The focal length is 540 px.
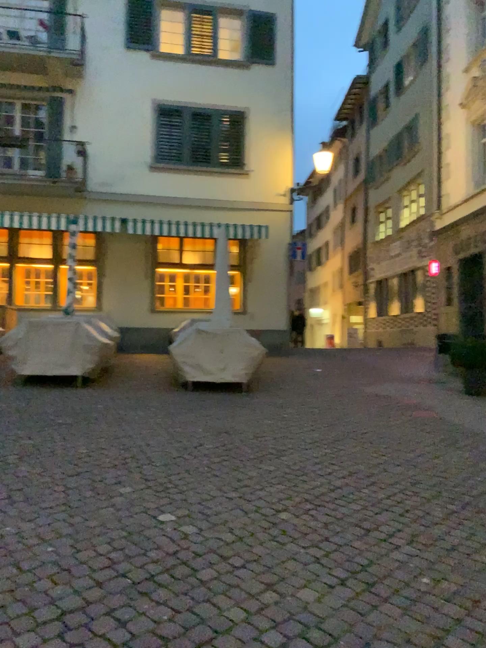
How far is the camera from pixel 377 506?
363cm

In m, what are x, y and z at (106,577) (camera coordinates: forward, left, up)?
(2.60, 0.66, -1.26)

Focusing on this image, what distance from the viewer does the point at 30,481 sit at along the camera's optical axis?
3766 mm

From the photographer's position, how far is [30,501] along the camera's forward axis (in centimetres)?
343

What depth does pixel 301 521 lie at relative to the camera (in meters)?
3.35

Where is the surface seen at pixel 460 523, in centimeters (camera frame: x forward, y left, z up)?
(339, -138, -130)

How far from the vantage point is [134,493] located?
3643 mm

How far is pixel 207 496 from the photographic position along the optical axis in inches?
145

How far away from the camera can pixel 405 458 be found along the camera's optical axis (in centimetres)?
472

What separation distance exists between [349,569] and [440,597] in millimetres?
448

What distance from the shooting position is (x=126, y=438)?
4867 mm

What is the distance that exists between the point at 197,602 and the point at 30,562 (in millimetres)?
903

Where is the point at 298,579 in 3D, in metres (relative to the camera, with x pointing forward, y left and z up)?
(2.66, -0.28, -1.30)

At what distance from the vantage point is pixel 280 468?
4.35m
